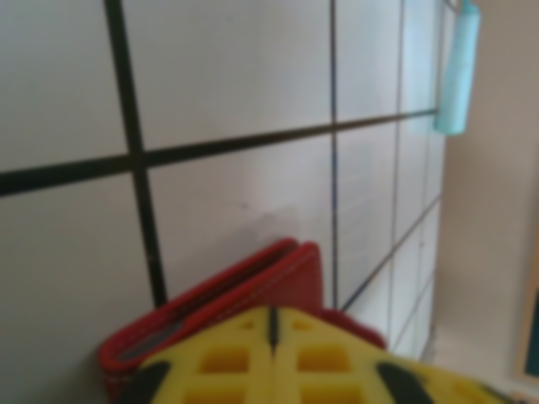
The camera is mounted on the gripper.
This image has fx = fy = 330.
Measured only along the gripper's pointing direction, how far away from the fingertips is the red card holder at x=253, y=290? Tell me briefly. 0.006 meters in the pointing direction.
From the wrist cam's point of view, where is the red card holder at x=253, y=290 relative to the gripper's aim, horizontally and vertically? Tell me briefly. Shift 0.006 meters to the left and 0.007 meters up.
